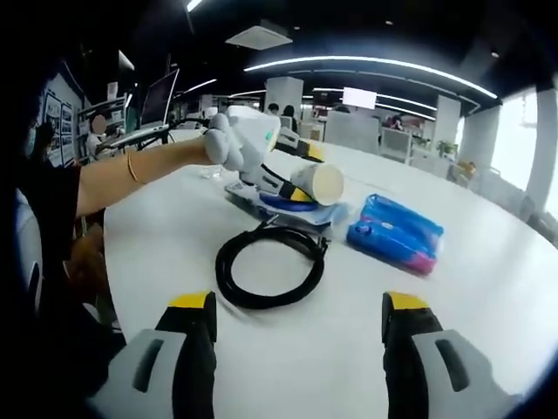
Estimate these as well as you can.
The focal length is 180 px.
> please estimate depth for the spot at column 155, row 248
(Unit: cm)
19.9 cm
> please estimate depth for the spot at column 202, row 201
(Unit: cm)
32.4 cm
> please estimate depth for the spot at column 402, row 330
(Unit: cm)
6.0 cm
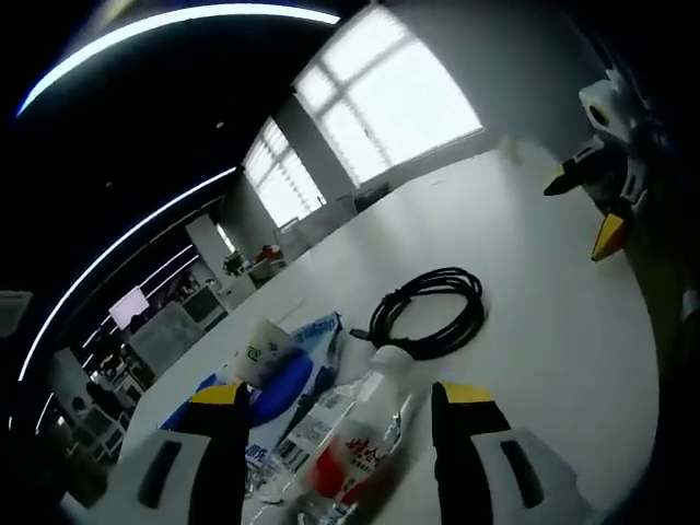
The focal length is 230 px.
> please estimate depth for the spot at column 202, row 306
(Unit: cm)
223.6 cm
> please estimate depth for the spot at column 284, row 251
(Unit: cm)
272.7 cm
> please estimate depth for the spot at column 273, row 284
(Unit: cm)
92.5 cm
